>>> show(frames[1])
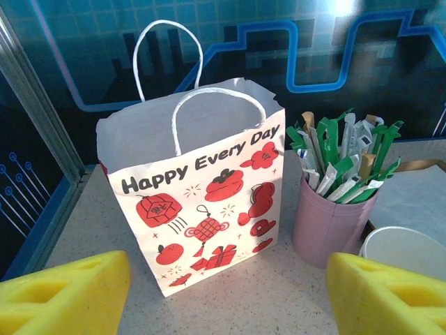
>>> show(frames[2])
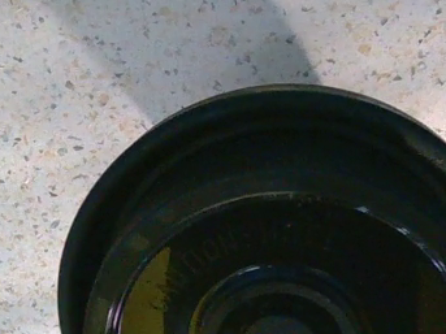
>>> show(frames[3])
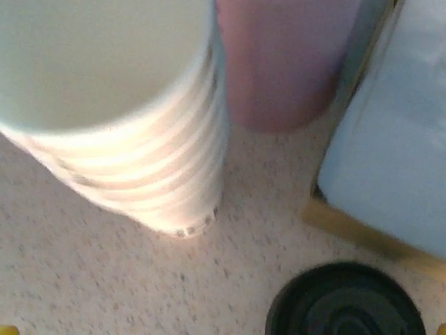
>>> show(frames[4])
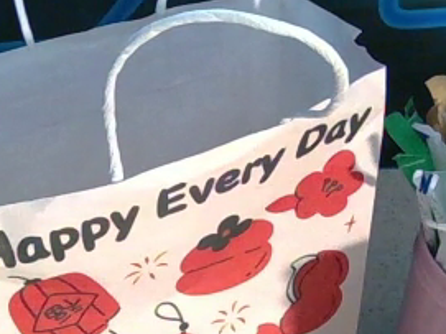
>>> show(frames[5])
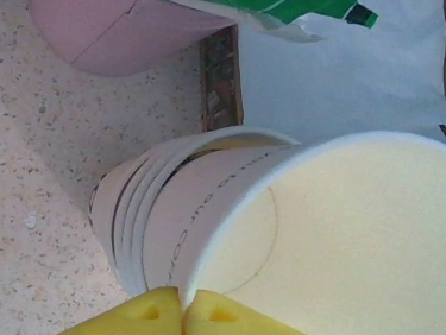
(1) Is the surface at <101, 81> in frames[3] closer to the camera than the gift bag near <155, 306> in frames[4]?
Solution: yep
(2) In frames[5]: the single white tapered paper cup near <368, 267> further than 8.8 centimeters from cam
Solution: yep
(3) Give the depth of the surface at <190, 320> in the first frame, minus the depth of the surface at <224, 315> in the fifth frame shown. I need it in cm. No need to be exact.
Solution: 31
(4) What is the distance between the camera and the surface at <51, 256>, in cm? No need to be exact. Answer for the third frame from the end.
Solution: 30
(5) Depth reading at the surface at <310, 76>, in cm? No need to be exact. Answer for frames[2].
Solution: 20
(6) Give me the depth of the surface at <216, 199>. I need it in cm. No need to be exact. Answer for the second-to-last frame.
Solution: 28
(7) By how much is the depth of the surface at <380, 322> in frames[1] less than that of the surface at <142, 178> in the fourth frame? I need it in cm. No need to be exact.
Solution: 19
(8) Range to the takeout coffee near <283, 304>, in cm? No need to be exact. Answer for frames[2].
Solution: 8
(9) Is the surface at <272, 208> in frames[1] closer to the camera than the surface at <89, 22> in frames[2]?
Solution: nope
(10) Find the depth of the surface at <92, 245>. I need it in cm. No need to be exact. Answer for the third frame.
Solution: 30
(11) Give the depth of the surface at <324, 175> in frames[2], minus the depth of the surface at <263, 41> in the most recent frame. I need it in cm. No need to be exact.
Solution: -24
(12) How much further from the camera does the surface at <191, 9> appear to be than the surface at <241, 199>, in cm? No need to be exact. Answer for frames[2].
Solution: 12
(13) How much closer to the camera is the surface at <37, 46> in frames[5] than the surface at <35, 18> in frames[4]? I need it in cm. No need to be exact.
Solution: 30
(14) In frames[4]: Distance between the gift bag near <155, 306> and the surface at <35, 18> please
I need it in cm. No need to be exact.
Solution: 36
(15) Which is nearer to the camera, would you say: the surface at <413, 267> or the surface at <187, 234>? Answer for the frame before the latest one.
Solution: surface at <187, 234>
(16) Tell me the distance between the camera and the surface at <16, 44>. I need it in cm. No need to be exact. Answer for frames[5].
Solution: 28
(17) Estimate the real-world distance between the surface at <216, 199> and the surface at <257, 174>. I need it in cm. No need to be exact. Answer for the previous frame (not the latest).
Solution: 2
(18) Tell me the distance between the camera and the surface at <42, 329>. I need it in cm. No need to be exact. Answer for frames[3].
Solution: 28
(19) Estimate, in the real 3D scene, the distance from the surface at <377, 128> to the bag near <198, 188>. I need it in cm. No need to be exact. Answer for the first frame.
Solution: 24
